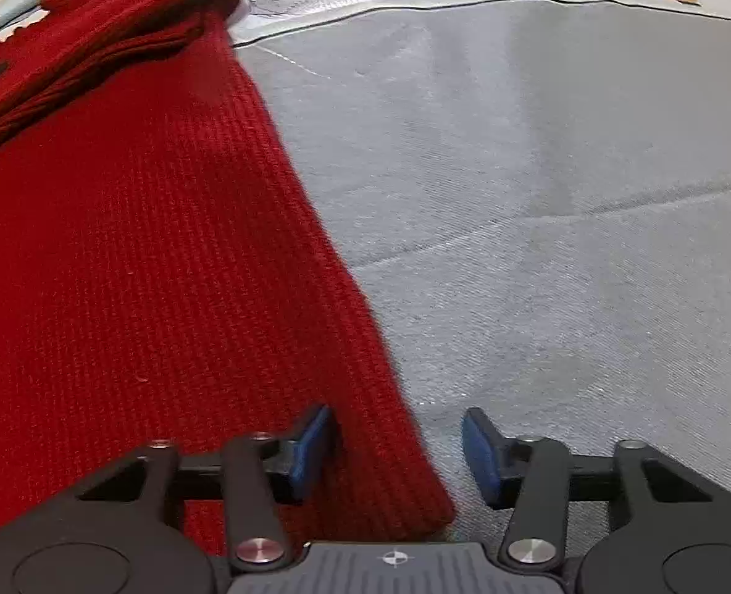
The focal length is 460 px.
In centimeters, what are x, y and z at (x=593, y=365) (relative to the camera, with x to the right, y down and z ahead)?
(9.3, 2.8, 17.2)

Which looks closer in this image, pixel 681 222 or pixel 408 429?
pixel 408 429

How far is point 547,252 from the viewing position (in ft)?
0.640

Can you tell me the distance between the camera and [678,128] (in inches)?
8.86

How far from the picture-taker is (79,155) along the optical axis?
0.242 meters

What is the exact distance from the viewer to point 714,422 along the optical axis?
15.4cm

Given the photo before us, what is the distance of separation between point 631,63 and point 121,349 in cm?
35.0

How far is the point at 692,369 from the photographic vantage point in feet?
0.543

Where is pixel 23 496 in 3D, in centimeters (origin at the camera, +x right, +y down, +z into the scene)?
(-14.2, 7.9, 13.7)

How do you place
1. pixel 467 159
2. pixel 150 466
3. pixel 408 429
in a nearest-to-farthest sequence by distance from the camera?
pixel 150 466 → pixel 408 429 → pixel 467 159

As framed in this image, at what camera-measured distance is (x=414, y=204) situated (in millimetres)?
211

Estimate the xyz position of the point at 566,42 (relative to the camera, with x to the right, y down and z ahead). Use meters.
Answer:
(0.134, -0.176, 0.262)

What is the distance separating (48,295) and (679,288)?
31.4cm

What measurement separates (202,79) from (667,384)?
0.304 metres

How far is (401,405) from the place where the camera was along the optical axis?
0.484 ft

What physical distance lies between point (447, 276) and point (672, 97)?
0.214 metres

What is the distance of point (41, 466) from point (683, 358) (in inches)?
10.88

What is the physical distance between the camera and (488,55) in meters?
0.256

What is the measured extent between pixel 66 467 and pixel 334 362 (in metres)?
0.116

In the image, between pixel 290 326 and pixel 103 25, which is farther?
pixel 103 25

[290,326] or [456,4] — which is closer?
[290,326]

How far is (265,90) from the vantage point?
256mm

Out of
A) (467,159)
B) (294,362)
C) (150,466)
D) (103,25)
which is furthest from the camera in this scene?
(103,25)
